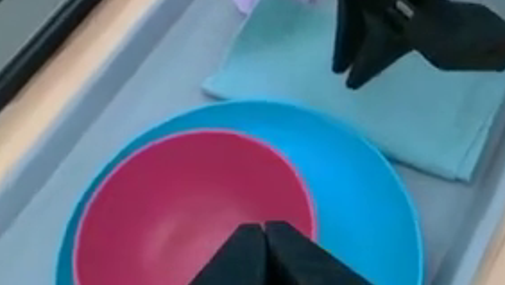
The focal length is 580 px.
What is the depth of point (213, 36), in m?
0.557
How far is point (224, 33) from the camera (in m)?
0.556
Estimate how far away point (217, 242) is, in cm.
42.7
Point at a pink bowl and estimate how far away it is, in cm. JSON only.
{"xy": [203, 183], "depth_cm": 42.4}
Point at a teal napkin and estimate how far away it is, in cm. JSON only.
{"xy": [421, 112], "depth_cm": 45.0}
